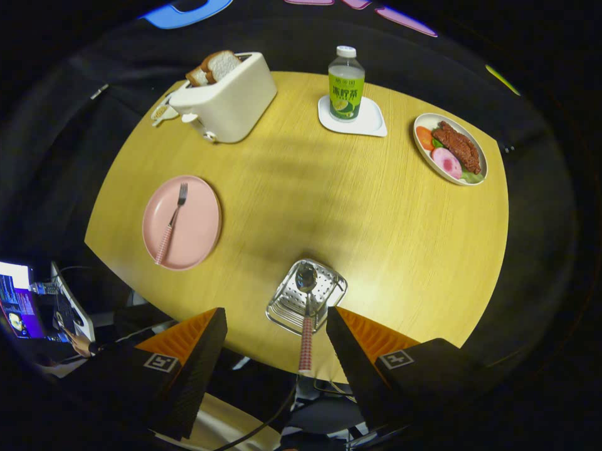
Operator: Looking at this photo, what's the depth of the round pink plate @ (201,242) in centimeters? A rough figure will do. Answer in JSON.
Robot: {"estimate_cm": 36}
Operator: Next: point (134,144) or point (212,205), which is closer to the camera? Answer in JSON.
Robot: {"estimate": "point (212,205)"}
Operator: Straight-line distance, the round pink plate @ (201,242) to the pink checked handle @ (164,247) in centimeters? A rough figure will do. Answer in JSON.
Robot: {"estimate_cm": 9}
